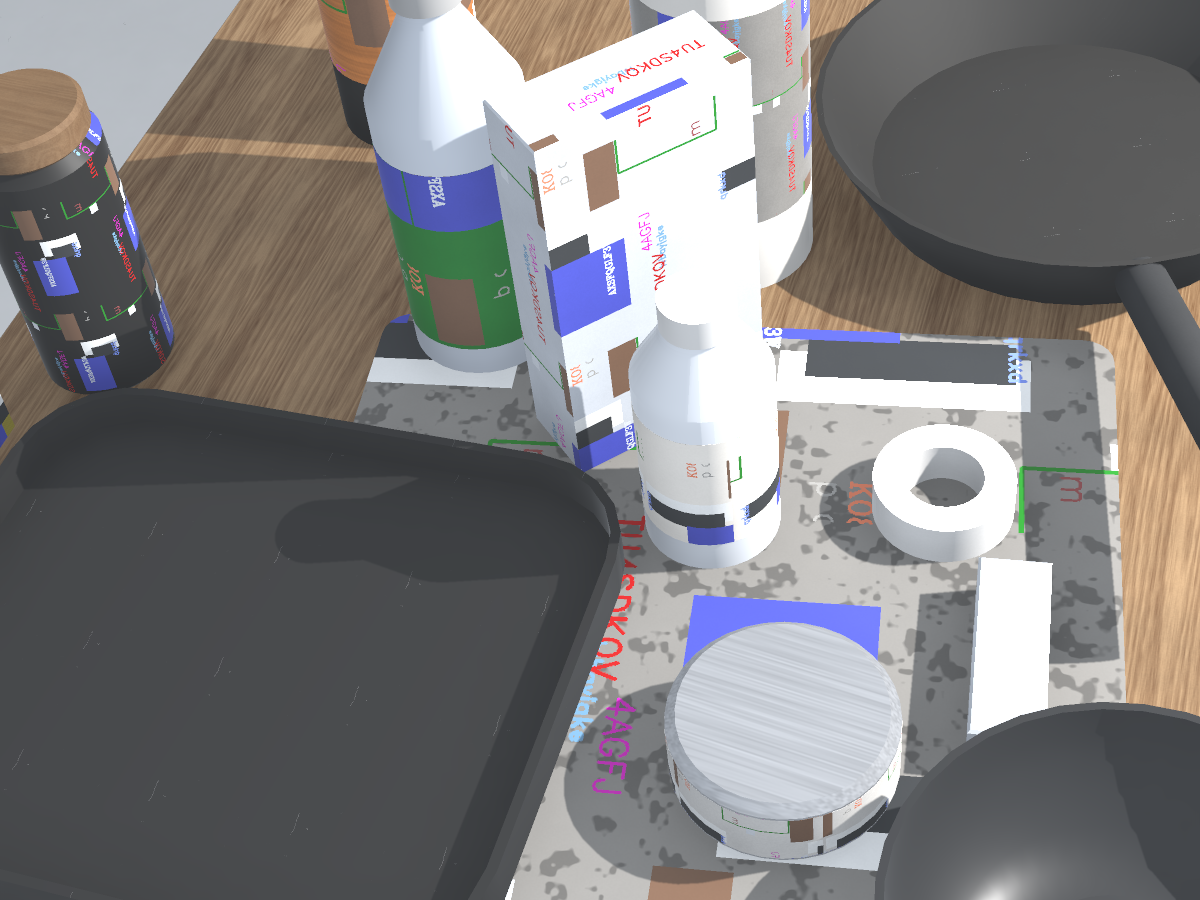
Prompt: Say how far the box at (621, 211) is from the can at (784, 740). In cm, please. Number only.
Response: 20.9

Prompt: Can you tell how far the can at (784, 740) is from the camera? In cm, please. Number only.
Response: 67.6

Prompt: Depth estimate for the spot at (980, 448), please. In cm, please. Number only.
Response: 78.1

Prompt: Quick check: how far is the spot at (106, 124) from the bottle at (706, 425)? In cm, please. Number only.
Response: 167.4

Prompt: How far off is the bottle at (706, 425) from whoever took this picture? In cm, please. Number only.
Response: 71.4

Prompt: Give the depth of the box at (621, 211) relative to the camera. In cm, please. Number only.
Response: 73.1

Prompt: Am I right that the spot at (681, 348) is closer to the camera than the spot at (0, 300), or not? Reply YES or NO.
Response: YES

